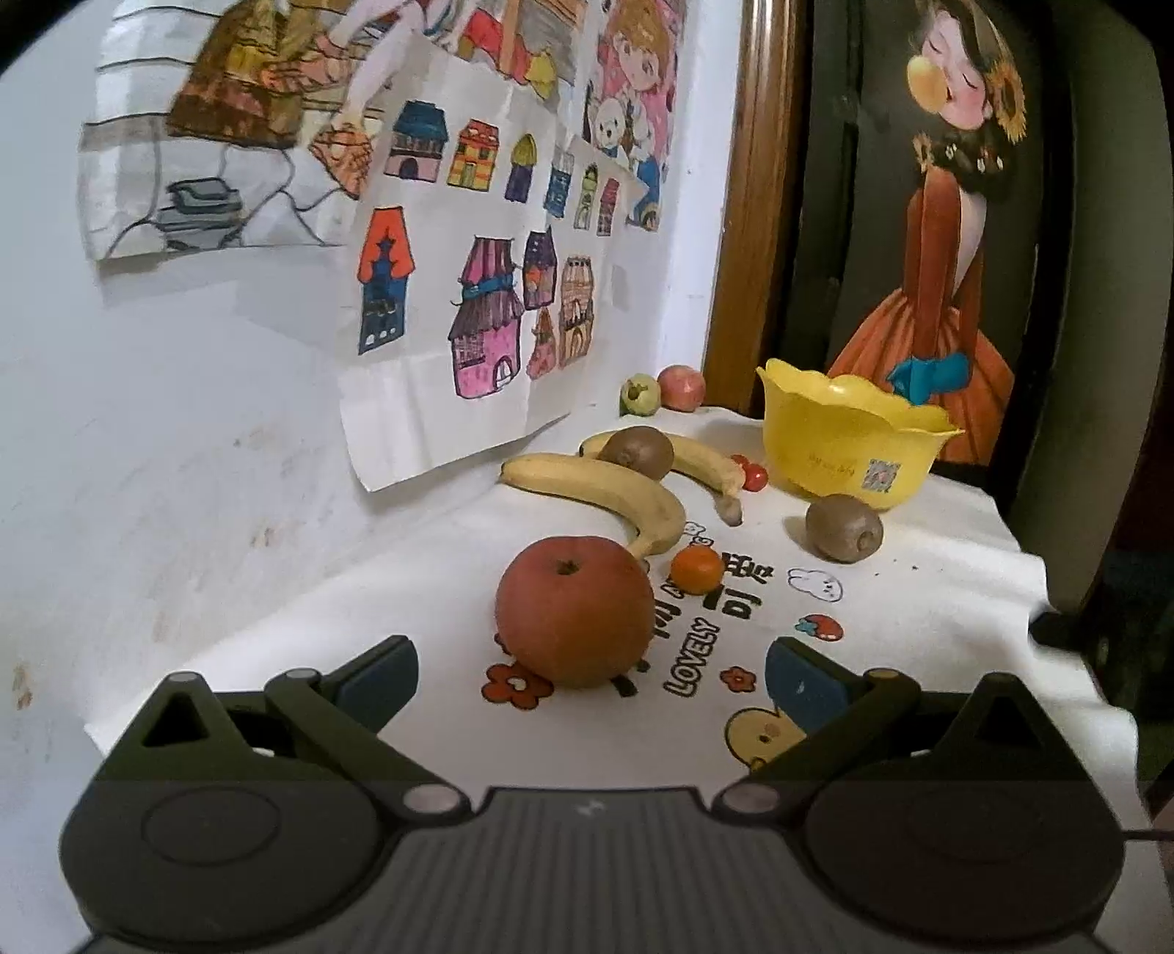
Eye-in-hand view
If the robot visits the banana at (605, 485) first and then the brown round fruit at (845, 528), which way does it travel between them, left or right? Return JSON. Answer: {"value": "right"}
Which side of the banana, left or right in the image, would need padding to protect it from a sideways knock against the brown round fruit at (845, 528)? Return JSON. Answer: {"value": "right"}
